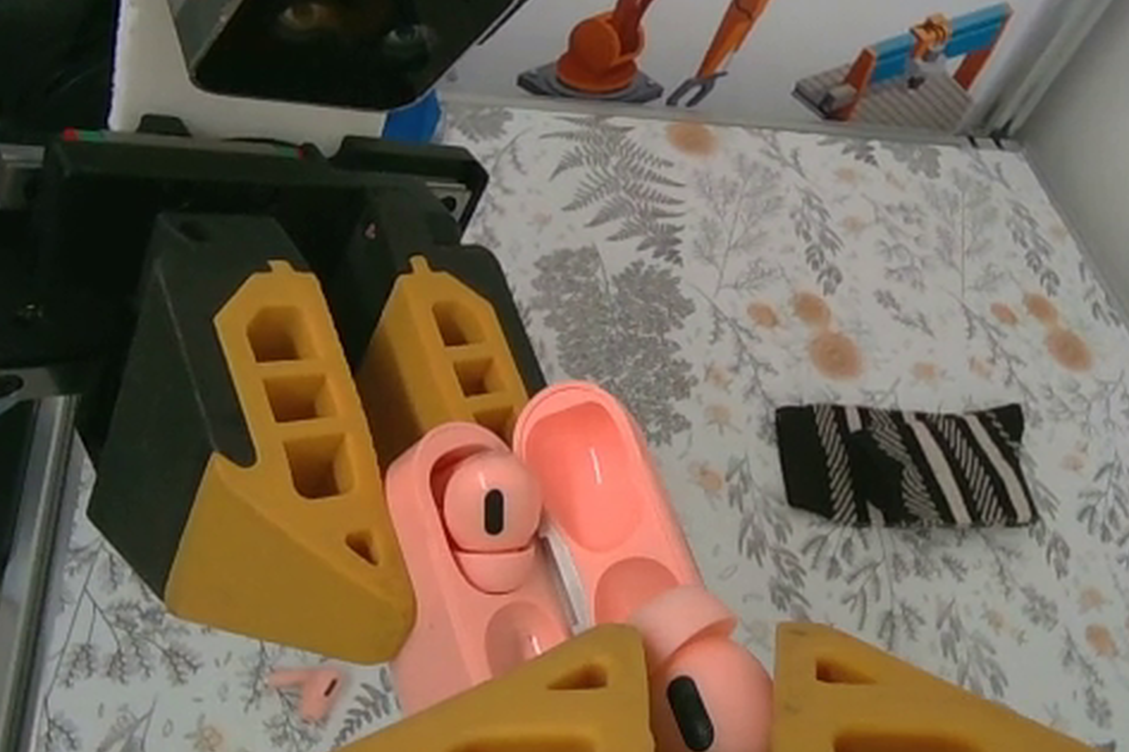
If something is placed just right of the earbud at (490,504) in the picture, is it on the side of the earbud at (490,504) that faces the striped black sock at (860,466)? Yes.
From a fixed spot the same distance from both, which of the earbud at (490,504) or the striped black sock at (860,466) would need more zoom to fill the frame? The earbud.
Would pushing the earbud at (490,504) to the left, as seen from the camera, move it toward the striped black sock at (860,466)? No.
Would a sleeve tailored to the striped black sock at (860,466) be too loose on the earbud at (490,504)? Yes.
